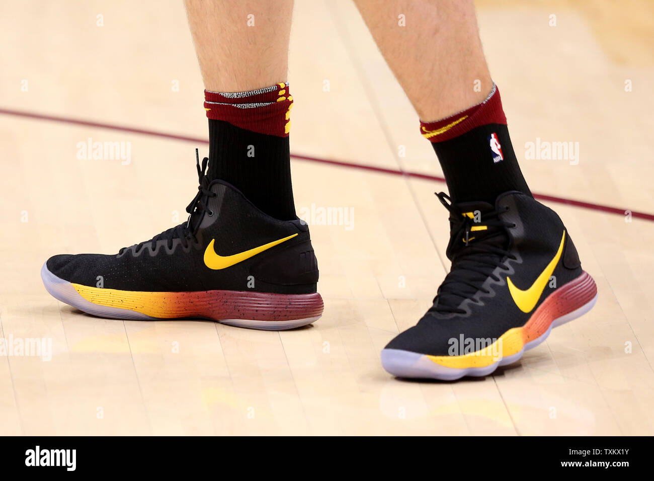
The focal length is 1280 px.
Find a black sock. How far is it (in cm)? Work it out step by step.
Position in the image: (253, 146)
Opposite edges: (237, 92), (274, 217)
Size in the image = sqrt((274 - 237)^2 + (217 - 92)^2) = 130 px
Physical size: about 15.0 cm
Distance from the camera = focal length * physical size / size in the image = 1280 * 15.0 / 130 = 147.7 cm
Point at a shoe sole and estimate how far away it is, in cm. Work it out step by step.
Position in the image: (190, 305)
Opposite edges: (45, 287), (322, 313)
Size in the image = sqrt((322 - 45)^2 + (313 - 287)^2) = 278 px
Physical size: about 32.7 cm
Distance from the camera = focal length * physical size / size in the image = 1280 * 32.7 / 278 = 150.6 cm
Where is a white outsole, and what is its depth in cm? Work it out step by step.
Position in the image: (117, 313)
Opposite edges: (45, 287), (318, 319)
Size in the image = sqrt((318 - 45)^2 + (319 - 287)^2) = 275 px
Physical size: about 32.5 cm
Distance from the camera = focal length * physical size / size in the image = 1280 * 32.5 / 275 = 151.3 cm
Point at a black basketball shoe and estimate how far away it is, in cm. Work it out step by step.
Position in the image: (202, 269)
Opposite edges: (43, 279), (316, 261)
Size in the image = sqrt((316 - 43)^2 + (279 - 261)^2) = 274 px
Physical size: about 32.0 cm
Distance from the camera = focal length * physical size / size in the image = 1280 * 32.0 / 274 = 149.5 cm
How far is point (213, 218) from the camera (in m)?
1.498
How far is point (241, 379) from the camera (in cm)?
134.9
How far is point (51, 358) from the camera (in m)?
1.382
